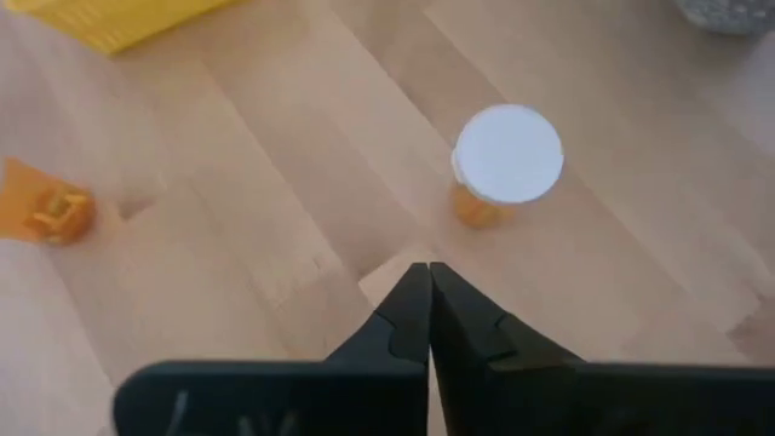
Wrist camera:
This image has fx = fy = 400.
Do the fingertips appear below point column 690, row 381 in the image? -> no
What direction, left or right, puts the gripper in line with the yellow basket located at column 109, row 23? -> left
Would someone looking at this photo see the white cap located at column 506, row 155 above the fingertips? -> yes
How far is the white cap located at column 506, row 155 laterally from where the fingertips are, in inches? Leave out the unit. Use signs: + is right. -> 1.6
